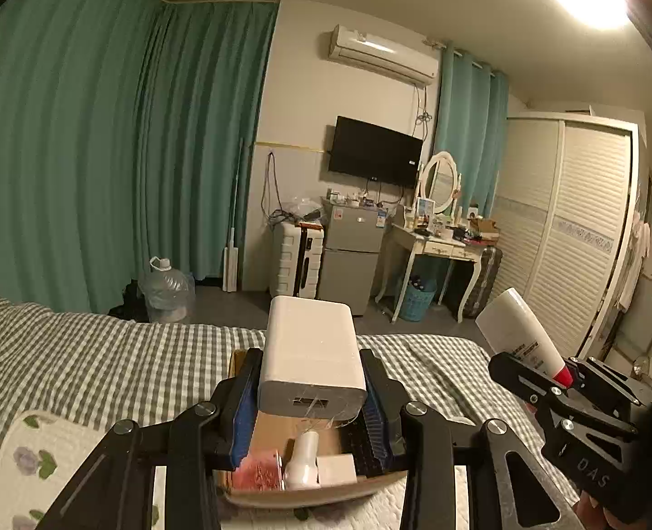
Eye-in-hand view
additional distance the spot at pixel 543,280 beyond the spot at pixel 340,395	170 cm
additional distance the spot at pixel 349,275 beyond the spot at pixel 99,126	92 cm
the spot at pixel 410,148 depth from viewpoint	205 cm
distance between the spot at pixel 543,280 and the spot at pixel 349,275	164 cm
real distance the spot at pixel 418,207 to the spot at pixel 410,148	49 cm
